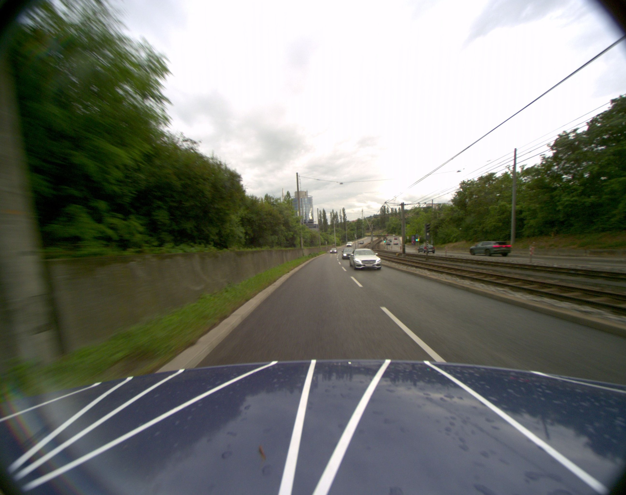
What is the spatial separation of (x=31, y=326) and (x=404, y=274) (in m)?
13.0

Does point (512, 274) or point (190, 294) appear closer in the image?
point (190, 294)

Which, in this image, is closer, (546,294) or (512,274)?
(546,294)

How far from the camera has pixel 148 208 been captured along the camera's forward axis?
244 inches

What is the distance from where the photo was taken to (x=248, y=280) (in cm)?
961

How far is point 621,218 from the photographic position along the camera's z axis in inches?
657

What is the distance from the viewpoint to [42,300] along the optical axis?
8.69 ft

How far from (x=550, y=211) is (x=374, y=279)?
25.0 meters

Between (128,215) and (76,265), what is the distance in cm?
426

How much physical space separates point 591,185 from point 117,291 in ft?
112

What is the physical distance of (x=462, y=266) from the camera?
14146 mm

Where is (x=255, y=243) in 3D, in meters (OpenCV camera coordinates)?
(-4.84, -0.54, 18.07)

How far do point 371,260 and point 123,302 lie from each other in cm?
1408

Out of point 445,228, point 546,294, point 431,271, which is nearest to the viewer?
point 546,294

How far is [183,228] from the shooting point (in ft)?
24.8

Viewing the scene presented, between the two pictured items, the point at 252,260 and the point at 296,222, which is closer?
the point at 252,260

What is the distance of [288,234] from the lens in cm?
2464

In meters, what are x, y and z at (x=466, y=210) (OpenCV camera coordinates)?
(28.99, -7.53, 41.81)

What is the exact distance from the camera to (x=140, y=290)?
4.06 m

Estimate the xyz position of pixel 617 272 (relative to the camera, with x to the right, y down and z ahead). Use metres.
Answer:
(13.13, 0.97, 9.51)

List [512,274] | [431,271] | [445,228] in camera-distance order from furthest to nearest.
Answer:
[445,228], [431,271], [512,274]

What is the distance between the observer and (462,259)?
62.9ft

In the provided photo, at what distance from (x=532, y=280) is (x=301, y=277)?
10.2m
